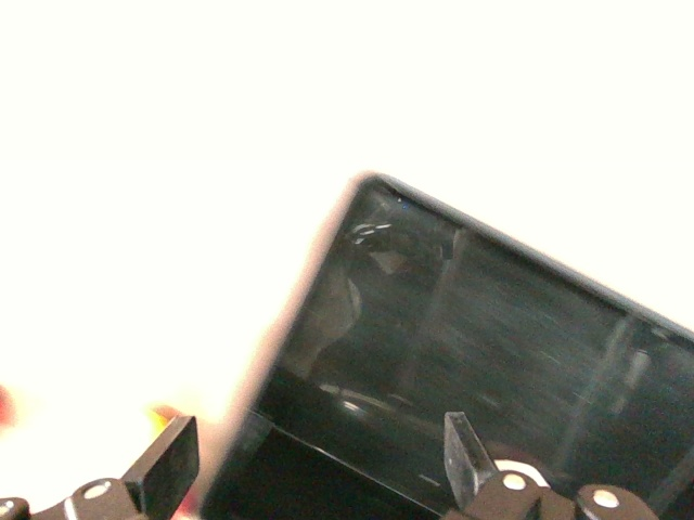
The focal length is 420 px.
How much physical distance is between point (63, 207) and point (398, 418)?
31.8 cm

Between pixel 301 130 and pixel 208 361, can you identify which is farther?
pixel 208 361

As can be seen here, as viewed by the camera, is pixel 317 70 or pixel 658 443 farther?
pixel 658 443

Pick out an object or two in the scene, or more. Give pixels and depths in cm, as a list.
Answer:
- dark box floor [489,325]: 30.4 cm

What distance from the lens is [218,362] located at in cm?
34.5

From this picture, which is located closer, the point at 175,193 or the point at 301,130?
the point at 301,130

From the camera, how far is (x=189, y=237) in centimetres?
32.5

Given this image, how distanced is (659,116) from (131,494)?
33.0cm

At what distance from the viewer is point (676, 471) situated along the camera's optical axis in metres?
0.307

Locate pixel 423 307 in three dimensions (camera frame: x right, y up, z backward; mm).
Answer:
(54, -31, -309)

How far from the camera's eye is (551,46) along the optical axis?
26.1 centimetres

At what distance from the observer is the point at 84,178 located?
328 millimetres

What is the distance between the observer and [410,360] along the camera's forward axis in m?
0.319

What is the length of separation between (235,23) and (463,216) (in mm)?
205

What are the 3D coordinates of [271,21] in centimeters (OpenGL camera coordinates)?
(-5.3, 16.5, -28.2)

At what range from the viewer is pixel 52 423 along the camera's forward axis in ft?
1.262

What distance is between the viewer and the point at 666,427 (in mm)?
302

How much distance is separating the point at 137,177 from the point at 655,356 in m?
0.401
